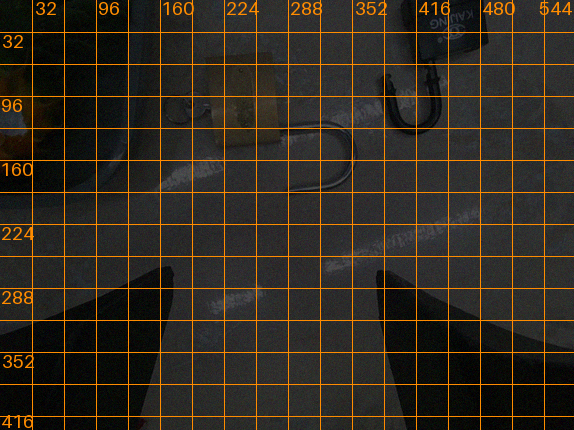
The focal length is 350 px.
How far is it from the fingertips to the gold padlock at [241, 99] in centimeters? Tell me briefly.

The distance separating the gold padlock at [241, 99] from the fingertips is 16.2 cm.

